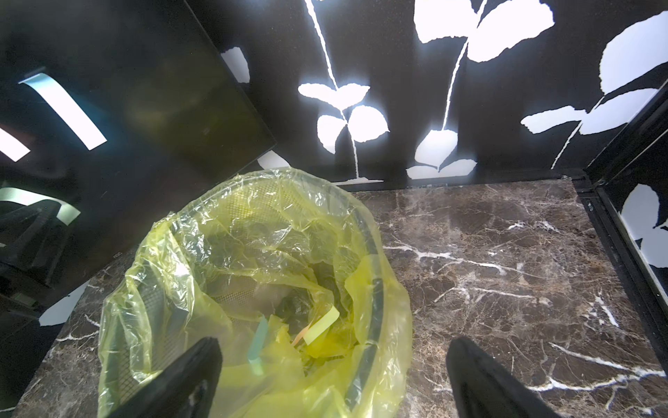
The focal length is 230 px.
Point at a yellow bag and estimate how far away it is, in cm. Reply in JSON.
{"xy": [173, 297], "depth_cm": 23.8}
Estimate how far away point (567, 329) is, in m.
0.338
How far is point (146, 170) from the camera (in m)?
0.311
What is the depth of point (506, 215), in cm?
43.9
